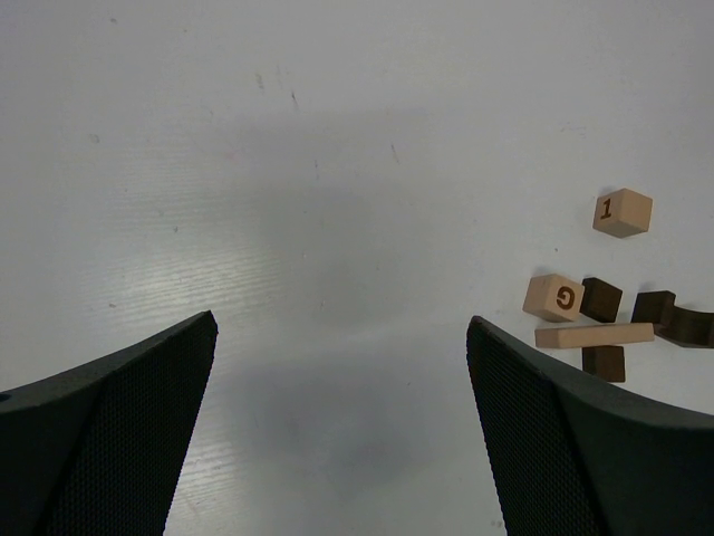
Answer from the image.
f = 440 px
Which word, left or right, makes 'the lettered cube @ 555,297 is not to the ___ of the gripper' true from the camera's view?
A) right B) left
B) left
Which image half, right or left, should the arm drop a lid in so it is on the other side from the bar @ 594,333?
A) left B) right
A) left
